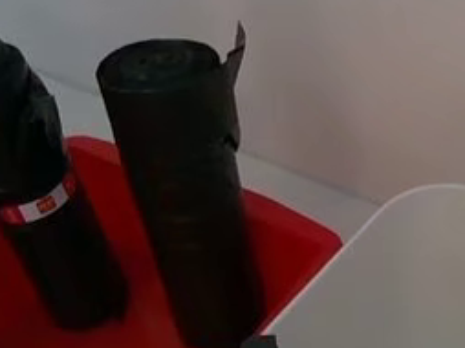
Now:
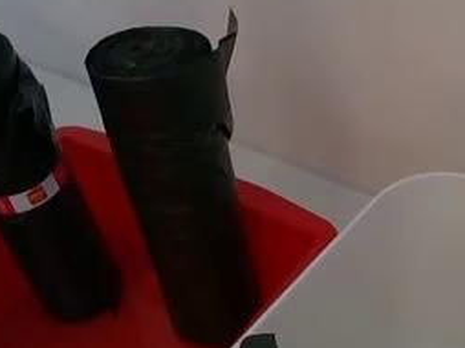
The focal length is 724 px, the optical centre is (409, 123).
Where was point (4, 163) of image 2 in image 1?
[14, 173]
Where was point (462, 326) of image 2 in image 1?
[464, 336]
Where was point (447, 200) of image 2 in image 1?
[450, 211]
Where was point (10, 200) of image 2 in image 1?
[19, 209]
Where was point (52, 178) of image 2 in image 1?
[61, 188]
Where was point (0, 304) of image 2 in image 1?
[8, 312]
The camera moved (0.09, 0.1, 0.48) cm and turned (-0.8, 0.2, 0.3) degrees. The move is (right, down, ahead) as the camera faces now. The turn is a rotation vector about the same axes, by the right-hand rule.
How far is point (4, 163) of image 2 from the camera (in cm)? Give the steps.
Match in image 1: (14, 173)
Lens distortion: small
With the camera's turn undone = (14, 173) rotated by (0.8, -0.2, -0.3) degrees = (11, 165)
Parallax in x = 11 − 4 = 7 px, too small to triangulate
Depth ≈ 29.8 cm
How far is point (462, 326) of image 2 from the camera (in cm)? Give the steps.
Match in image 1: (464, 336)
Lens distortion: small
With the camera's turn undone = (464, 336) rotated by (0.8, -0.2, -0.3) degrees = (462, 325)
Parallax in y = 325 − 326 = -1 px, too small to triangulate
Depth ≈ 32.7 cm
